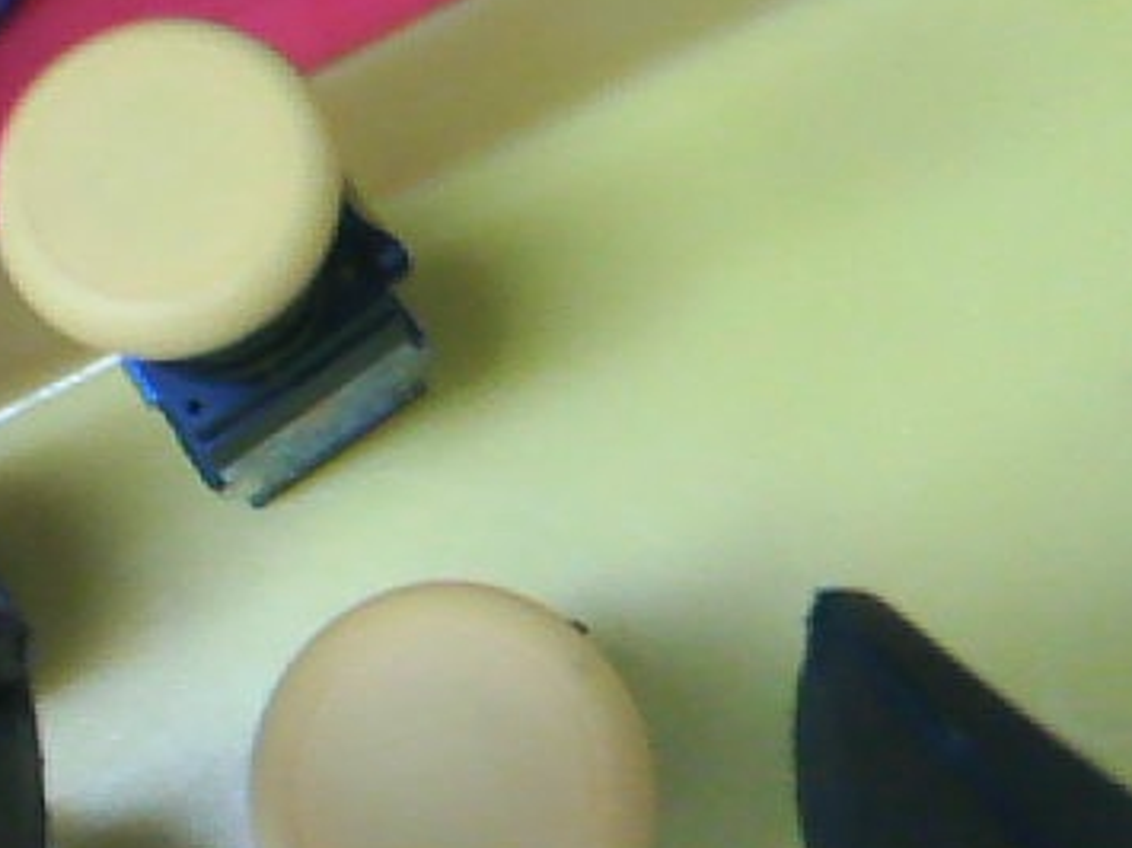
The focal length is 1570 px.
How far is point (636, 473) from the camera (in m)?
0.231
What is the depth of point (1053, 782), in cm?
8.6
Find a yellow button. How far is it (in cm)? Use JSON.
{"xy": [167, 173], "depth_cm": 17.0}
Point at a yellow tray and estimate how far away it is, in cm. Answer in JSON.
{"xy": [923, 218], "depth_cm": 23.8}
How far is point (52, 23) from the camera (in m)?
0.267
